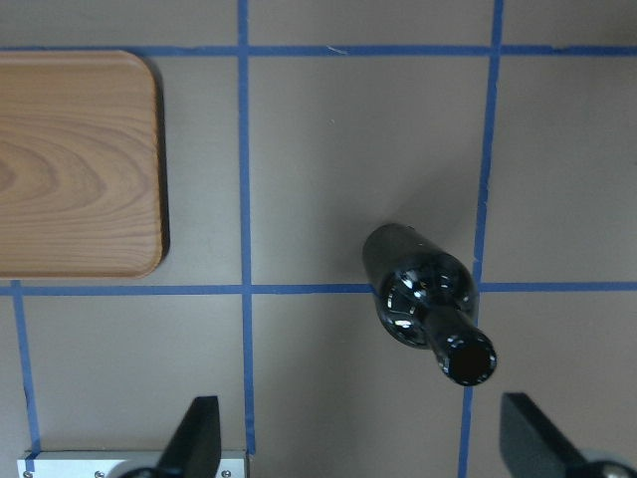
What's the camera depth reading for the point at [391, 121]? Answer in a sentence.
The estimated depth of the point at [391, 121] from the camera is 0.457 m.
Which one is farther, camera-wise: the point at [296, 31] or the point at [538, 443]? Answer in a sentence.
Of the point at [296, 31] and the point at [538, 443], the one farther from the camera is the point at [296, 31].
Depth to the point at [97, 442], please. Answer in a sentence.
The image puts the point at [97, 442] at a depth of 0.521 m.
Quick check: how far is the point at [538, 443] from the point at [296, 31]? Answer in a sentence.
A string stretched from the point at [538, 443] to the point at [296, 31] would measure 0.416 m.
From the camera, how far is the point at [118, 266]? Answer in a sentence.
Looking through the camera, the point at [118, 266] is about 0.481 m away.
